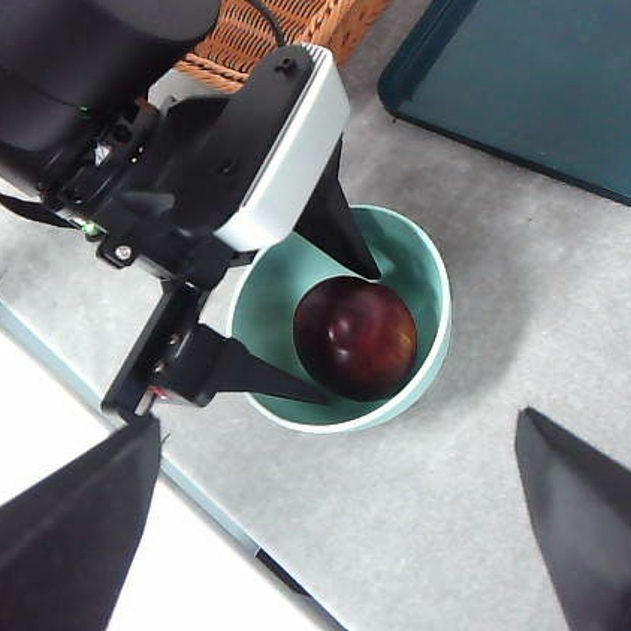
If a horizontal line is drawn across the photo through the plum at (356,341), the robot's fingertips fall below it.
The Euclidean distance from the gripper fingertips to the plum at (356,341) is 18.8 cm.
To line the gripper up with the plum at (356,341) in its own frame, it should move 0.8 cm to the right and 7.1 cm down.
